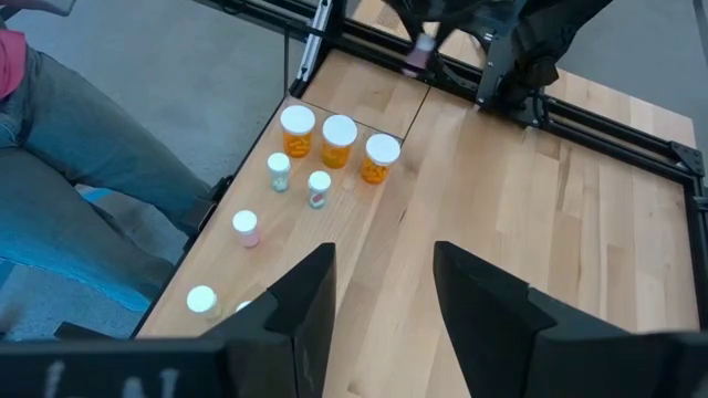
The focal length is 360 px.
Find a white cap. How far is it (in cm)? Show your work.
Pixel: (382, 144)
Edge pixels: (366, 149), (399, 149)
Apparent span = 399 - 366 = 33 px
True span ≈ 4.4 cm
Distance from the camera = focal length · true span / apparent span = 360 · 4.4 / 33 = 48.0 cm
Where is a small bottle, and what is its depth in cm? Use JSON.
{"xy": [245, 219], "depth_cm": 40.5}
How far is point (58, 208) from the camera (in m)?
0.675
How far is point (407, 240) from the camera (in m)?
0.540
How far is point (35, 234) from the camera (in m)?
0.653
